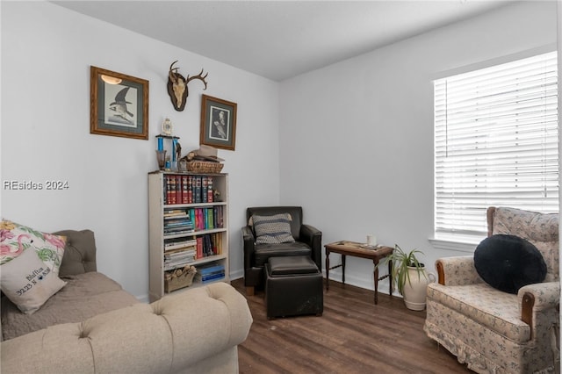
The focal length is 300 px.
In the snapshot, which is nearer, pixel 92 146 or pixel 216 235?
pixel 92 146

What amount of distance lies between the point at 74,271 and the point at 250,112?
2790 millimetres

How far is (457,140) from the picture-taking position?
9.75ft

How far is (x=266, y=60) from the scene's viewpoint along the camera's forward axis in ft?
12.3

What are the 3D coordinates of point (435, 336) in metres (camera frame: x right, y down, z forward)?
(1.13, 1.10, 2.20)

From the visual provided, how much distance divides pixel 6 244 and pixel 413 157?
344 centimetres

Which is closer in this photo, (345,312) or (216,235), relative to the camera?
(345,312)

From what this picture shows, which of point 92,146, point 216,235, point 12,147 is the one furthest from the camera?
point 216,235

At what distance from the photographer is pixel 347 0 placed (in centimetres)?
255

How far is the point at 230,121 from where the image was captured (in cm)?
392

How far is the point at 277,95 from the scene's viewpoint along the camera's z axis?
4.57m

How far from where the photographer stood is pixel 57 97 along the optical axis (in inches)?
101

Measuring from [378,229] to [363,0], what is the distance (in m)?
2.31

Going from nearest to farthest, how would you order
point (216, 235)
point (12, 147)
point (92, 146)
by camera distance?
point (12, 147)
point (92, 146)
point (216, 235)

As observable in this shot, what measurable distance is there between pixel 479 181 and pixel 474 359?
1.62 metres

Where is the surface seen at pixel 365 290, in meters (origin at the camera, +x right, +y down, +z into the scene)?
(0.98, 1.20, 3.49)

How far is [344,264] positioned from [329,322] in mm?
1125

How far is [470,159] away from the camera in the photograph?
2.90m

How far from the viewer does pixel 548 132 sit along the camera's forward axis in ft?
8.14

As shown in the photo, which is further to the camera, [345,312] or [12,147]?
[345,312]

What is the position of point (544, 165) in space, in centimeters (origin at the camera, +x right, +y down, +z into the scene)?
(220, -18, 250)

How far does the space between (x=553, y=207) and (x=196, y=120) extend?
11.7ft

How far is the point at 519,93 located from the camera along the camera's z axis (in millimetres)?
2619
